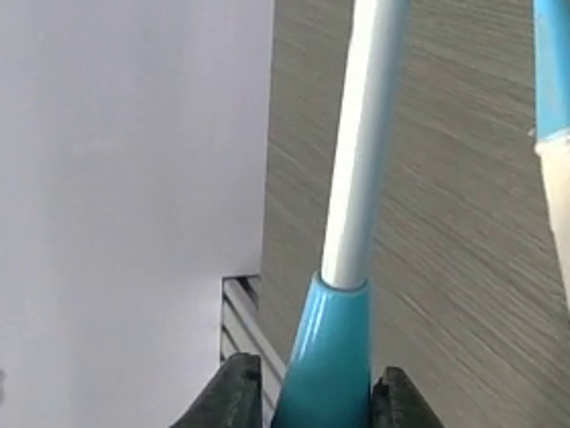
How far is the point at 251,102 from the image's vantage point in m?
0.61

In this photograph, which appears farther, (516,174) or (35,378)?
(35,378)

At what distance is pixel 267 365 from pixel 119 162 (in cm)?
18.4

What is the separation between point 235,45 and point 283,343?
0.22 metres

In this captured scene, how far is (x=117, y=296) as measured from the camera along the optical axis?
63.5cm

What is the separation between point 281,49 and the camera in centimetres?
50.1

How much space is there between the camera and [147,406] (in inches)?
26.89

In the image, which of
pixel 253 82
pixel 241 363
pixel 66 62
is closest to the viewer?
pixel 241 363

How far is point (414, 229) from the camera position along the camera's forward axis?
359mm

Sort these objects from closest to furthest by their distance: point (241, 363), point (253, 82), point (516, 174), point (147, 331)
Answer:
point (241, 363) < point (516, 174) < point (253, 82) < point (147, 331)

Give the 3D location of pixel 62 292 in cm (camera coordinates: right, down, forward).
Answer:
(-17.0, 6.1, 61.8)

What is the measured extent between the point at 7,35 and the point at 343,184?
48.0 centimetres

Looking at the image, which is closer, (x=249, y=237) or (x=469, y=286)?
(x=469, y=286)

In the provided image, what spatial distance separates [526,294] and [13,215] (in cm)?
41.1

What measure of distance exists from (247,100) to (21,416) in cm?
31.1

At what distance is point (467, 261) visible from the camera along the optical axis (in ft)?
1.05

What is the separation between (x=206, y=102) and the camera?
60.2 cm

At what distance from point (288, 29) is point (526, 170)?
0.24 metres

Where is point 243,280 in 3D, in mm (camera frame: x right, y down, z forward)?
(-34, 55, 660)

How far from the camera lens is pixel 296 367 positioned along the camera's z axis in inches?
4.79

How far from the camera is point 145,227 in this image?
0.62 m

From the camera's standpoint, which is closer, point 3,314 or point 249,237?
point 3,314

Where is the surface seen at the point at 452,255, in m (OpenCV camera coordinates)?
(0.070, 0.018, 0.330)
